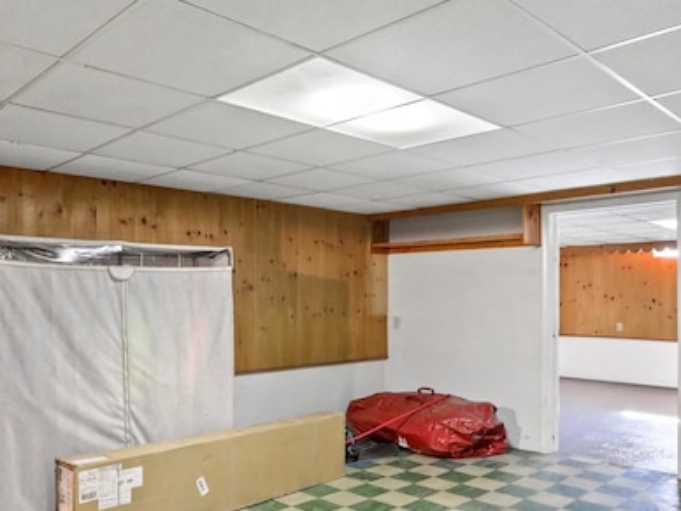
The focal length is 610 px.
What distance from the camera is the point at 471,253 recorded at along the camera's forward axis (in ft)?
21.4

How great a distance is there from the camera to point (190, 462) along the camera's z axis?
12.5 ft

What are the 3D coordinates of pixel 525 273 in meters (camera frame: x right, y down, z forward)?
(1.79, 0.19, 6.11)

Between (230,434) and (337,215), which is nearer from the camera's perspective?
(230,434)

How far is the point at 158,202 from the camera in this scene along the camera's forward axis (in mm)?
5074

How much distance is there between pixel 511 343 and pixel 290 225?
2.51 m

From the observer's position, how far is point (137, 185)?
493 centimetres

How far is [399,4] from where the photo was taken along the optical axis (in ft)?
6.86

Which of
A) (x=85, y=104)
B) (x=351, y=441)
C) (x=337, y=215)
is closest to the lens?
(x=85, y=104)

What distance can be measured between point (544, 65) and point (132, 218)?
11.2ft

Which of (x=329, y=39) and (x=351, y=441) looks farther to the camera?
(x=351, y=441)

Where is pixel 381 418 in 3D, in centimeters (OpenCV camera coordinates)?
(40, 163, 598)

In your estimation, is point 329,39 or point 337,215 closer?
point 329,39

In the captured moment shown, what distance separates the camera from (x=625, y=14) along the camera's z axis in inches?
87.1

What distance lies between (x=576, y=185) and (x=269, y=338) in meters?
3.08

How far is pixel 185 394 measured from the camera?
4396 mm

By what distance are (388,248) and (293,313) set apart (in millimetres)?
1561

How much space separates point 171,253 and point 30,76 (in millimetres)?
2091

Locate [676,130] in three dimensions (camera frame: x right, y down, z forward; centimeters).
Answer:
(190, -69, 370)

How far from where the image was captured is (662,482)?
4931 millimetres

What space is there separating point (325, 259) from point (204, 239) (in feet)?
5.24

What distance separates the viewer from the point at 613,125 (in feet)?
11.7

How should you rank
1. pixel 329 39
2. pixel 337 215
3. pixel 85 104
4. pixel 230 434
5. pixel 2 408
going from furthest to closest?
pixel 337 215 → pixel 230 434 → pixel 2 408 → pixel 85 104 → pixel 329 39
